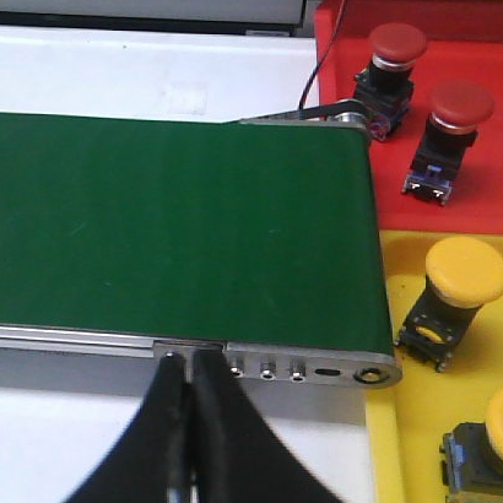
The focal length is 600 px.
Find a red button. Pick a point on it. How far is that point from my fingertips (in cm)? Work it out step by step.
Where the fingertips would meet: at (201, 400), depth ≈ 11.7 cm
Red button: at (399, 43), depth ≈ 39.8 cm
Ahead = object depth − fingertip depth = 39.8 − 11.7 = 28.1 cm
Right of the fingertips ≈ 13.6 cm
Down from the fingertips ≈ -15.7 cm
Distance = √(ahead² + right² + down²) = √(28.1² + 13.6² + (-15.7)²) = 34.9 cm
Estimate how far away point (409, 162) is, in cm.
43.6
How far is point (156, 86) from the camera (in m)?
0.503
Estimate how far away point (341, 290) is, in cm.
29.4
